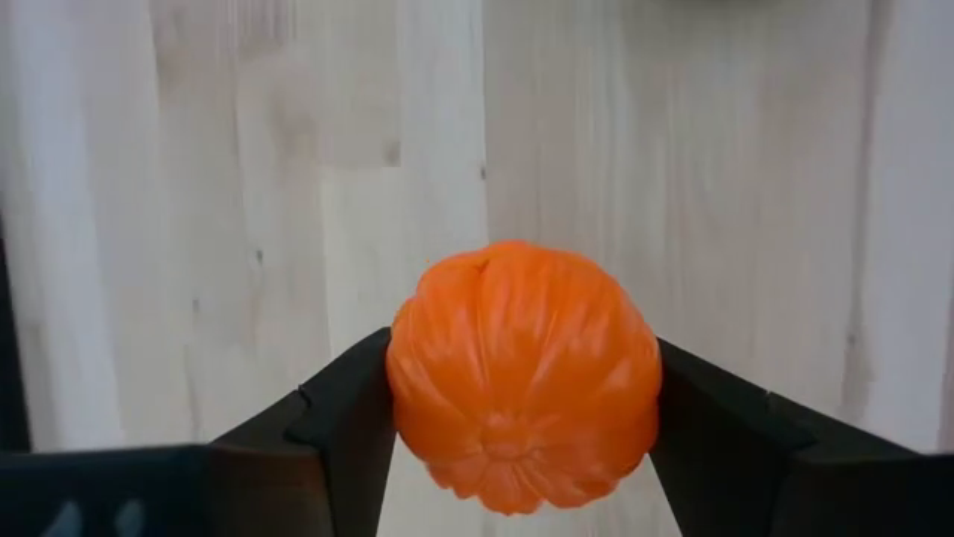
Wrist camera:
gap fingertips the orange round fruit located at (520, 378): 3.8 centimeters
